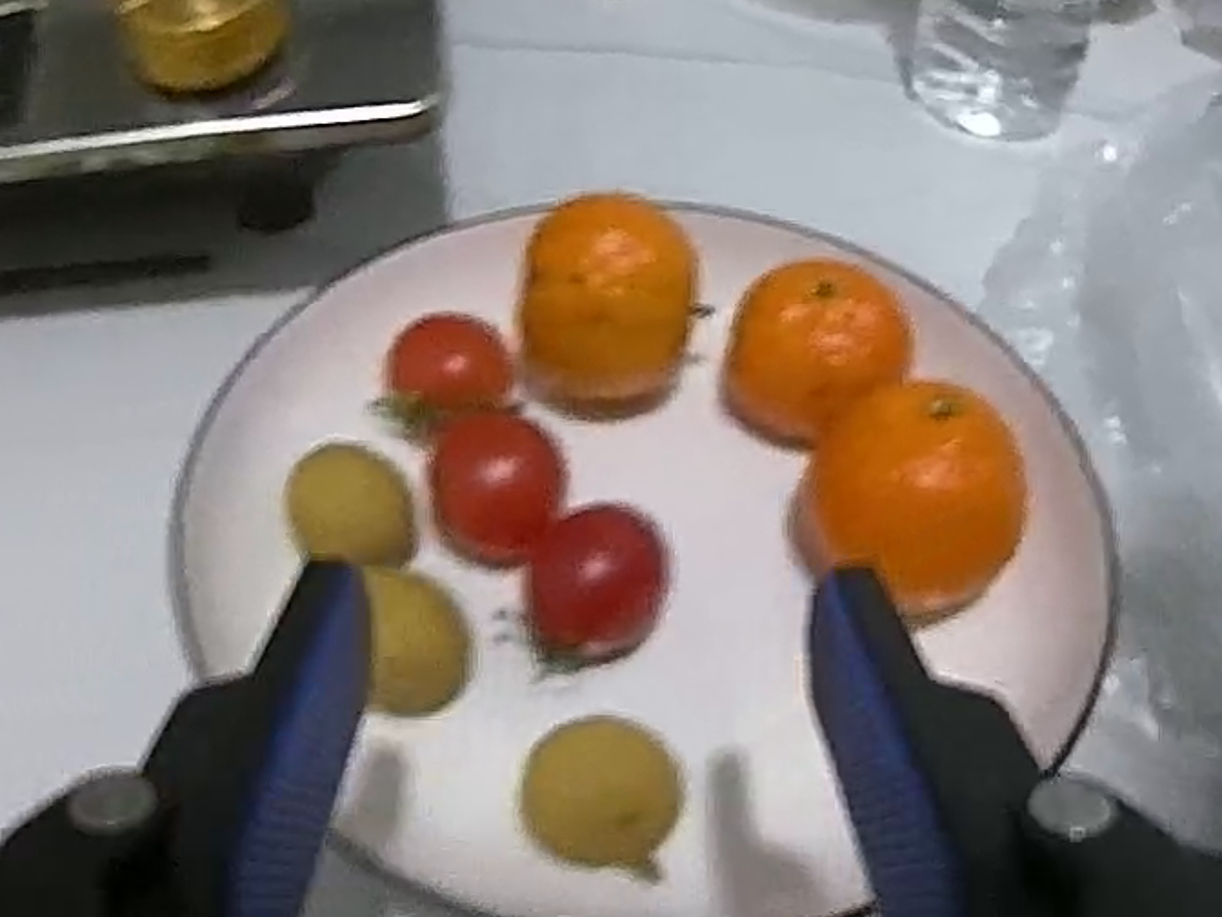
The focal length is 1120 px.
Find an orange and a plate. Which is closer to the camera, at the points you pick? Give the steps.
Orange: at (815, 333), depth ≈ 22.7 cm
Plate: at (764, 859), depth ≈ 16.7 cm
Compare the depths: 16.7 < 22.7
Closer to the camera: plate
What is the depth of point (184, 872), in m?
0.072
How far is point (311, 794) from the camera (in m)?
0.092
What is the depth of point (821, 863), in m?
0.166
